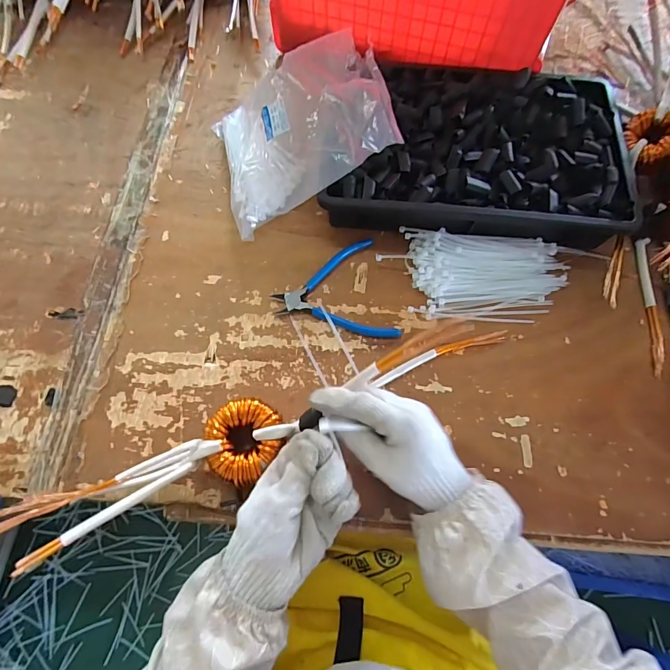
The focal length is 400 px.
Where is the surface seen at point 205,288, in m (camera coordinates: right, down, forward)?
(-0.155, -0.056, 0.476)

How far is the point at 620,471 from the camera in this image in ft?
1.337

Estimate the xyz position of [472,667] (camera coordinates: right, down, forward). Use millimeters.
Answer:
(136, 327, 391)

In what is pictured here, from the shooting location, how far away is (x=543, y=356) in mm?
451

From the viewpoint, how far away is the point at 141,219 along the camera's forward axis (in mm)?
508

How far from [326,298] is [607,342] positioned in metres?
0.329

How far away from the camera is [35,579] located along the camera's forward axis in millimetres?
990

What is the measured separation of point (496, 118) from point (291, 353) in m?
0.404

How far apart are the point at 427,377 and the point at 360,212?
20.9cm

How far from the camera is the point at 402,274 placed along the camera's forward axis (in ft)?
1.601

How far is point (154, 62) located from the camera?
615mm

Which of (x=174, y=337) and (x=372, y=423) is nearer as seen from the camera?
(x=372, y=423)

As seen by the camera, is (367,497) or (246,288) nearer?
(367,497)

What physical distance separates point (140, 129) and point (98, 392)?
0.380 metres

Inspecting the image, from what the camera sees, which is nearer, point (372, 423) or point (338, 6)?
point (372, 423)

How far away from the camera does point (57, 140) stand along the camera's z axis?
555 mm

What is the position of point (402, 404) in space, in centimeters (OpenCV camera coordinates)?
(5.7, 5.9, 33.7)

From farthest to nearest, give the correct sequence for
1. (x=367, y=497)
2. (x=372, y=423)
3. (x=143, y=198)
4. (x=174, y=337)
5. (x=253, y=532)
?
1. (x=143, y=198)
2. (x=174, y=337)
3. (x=367, y=497)
4. (x=372, y=423)
5. (x=253, y=532)

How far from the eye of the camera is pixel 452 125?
0.499 meters

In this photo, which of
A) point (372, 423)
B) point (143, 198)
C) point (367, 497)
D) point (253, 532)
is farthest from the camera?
point (143, 198)

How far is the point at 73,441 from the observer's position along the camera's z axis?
40.5 cm

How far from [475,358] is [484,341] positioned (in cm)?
2.3

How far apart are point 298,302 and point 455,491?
0.257 metres
